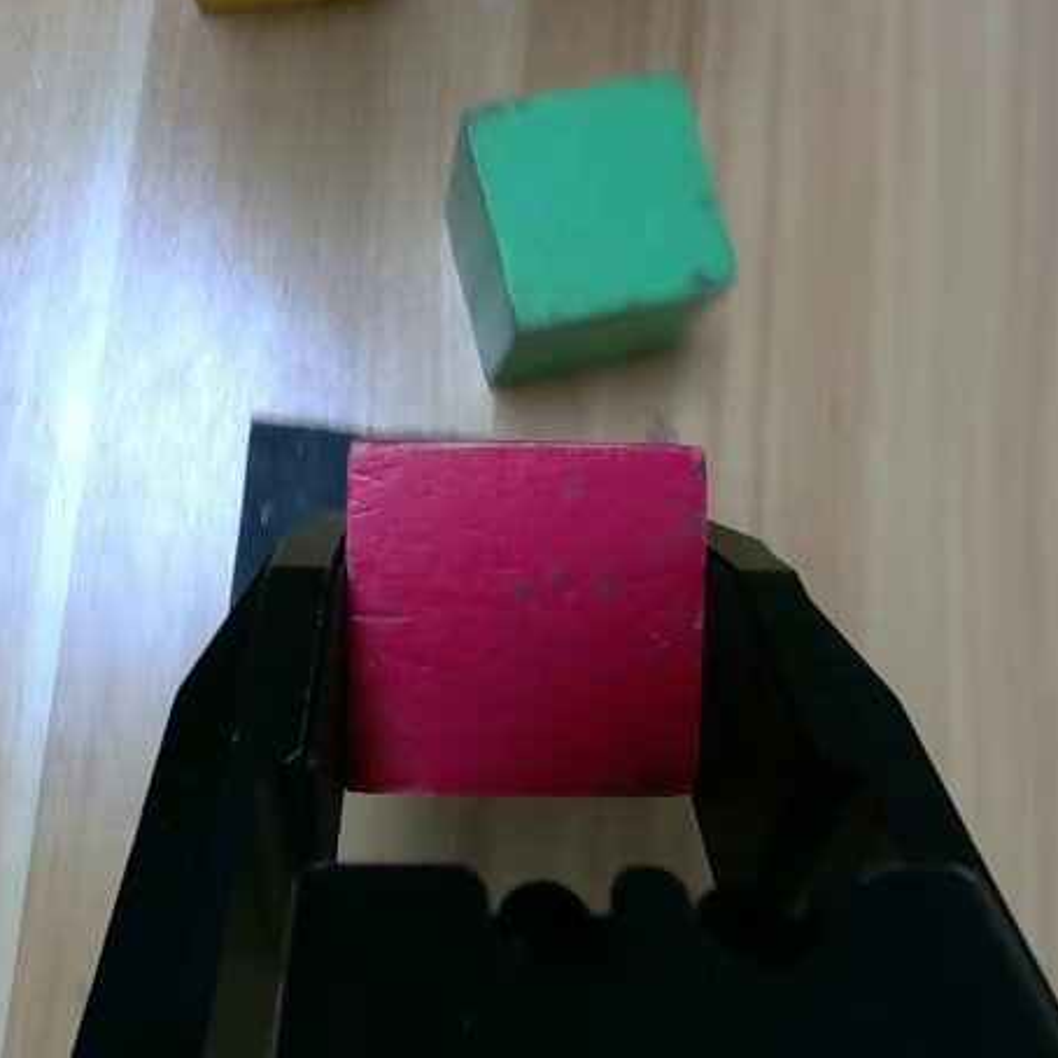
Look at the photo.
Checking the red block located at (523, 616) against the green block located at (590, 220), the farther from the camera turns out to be the green block.
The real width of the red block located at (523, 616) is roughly 4 cm.
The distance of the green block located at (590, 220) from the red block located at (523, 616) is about 9 cm.
